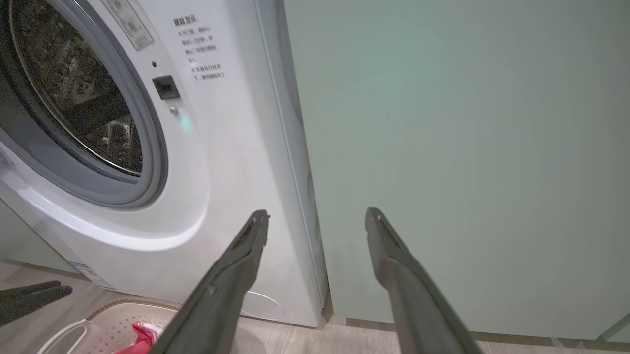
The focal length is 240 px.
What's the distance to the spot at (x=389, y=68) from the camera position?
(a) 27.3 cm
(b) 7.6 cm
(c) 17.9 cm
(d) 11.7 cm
(c)
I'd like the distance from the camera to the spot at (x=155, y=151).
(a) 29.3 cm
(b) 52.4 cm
(a)
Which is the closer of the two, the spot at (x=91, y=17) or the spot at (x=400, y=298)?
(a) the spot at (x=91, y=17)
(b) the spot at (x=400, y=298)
(b)
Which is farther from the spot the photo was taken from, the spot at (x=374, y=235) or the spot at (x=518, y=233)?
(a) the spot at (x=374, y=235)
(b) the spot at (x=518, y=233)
(b)
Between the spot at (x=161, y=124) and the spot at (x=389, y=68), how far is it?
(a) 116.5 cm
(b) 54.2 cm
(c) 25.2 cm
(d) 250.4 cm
(c)
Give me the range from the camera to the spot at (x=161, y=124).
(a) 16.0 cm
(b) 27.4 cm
(b)
